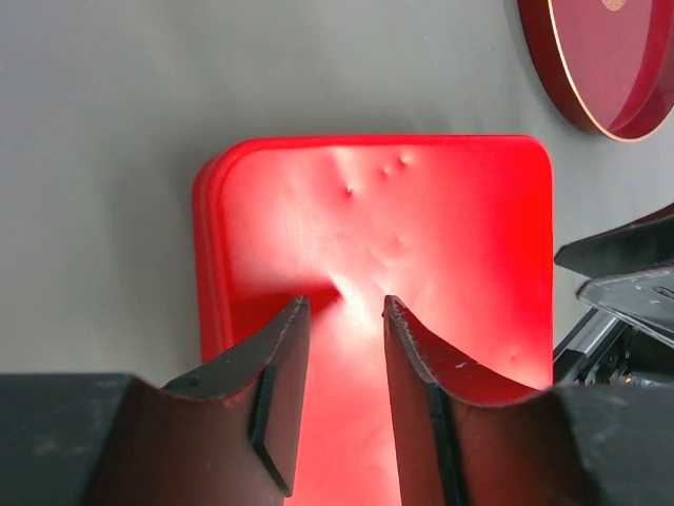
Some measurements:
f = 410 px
Input: Suppose the image were accidentally flipped left-to-right. On which side of centre would the glossy round red plate at (602, 53) then be, right or left?
Output: left
Input: If the camera pans steadily, which direction, right or left, makes the glossy round red plate at (602, 53) drop out of view soonest?
Output: left
